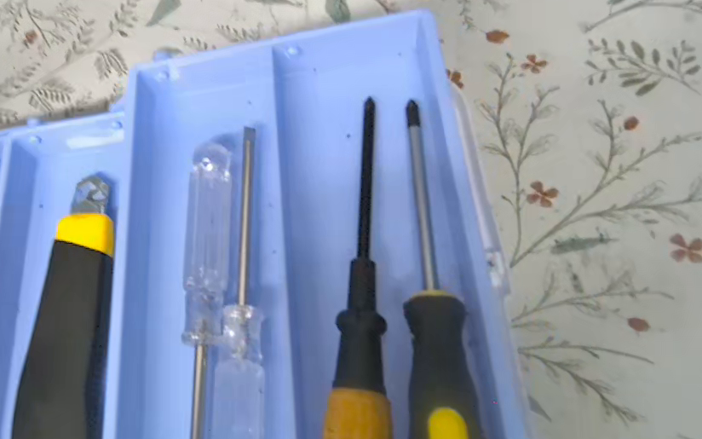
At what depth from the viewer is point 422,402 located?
0.673 feet

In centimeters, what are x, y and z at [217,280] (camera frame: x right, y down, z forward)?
(-5.9, 2.5, 24.6)

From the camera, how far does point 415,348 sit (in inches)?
8.85

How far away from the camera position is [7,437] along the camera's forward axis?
243 mm

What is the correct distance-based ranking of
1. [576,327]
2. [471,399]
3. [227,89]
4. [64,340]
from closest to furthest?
[471,399]
[64,340]
[227,89]
[576,327]

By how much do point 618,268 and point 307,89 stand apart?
0.554 feet

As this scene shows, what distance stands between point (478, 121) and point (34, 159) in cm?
25.2

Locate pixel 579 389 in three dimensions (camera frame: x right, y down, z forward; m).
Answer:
(0.097, 0.071, 0.306)

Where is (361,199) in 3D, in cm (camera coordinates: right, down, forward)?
(0.2, -0.9, 26.8)

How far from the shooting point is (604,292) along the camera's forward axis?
12.59 inches

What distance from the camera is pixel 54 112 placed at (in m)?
0.381

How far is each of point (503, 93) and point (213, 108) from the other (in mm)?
171

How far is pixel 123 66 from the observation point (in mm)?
389

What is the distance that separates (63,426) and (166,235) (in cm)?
8.9

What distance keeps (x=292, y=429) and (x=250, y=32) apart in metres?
0.260

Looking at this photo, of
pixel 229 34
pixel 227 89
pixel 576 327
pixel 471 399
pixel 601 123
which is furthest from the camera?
pixel 229 34

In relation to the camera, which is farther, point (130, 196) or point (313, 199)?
point (313, 199)

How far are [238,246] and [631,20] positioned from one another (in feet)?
0.847

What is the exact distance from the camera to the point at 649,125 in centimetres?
34.8

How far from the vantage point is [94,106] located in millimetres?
380

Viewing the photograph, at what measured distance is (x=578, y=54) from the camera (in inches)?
14.35

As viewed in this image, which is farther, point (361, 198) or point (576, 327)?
point (576, 327)
